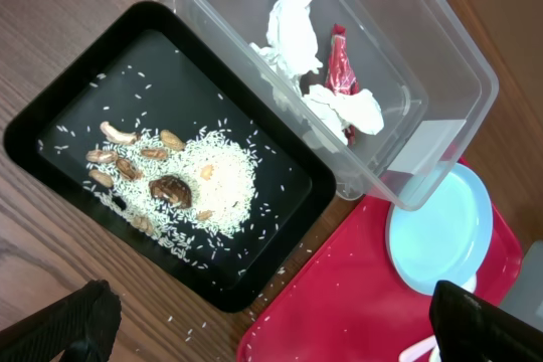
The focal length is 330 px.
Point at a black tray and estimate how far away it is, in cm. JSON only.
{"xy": [197, 95], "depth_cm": 34.0}
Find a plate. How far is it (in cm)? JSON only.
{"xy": [438, 237], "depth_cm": 46.4}
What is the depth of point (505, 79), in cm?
49.5
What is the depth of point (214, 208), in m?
0.35
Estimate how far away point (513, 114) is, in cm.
50.6
